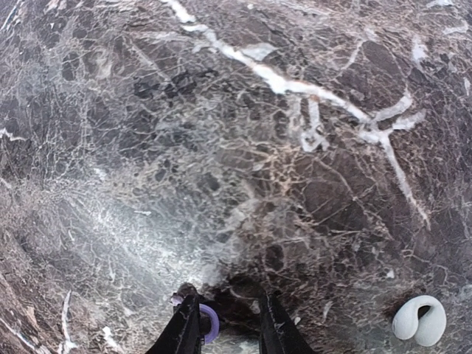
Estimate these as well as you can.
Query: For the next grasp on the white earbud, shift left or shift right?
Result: right
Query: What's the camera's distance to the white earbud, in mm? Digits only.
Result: 75
